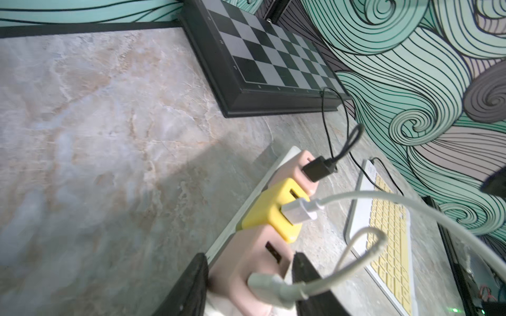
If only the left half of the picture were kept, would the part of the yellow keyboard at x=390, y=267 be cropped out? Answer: yes
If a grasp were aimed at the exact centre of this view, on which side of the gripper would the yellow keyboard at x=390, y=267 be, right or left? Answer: right
